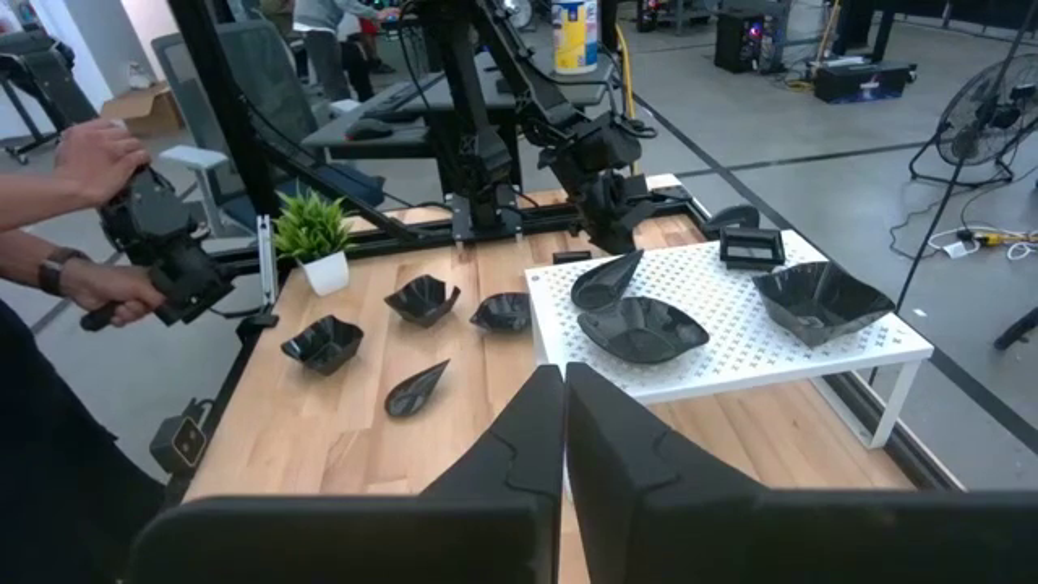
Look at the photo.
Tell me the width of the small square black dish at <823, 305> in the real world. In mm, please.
around 93 mm
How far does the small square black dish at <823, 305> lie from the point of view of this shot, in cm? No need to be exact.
around 48 cm
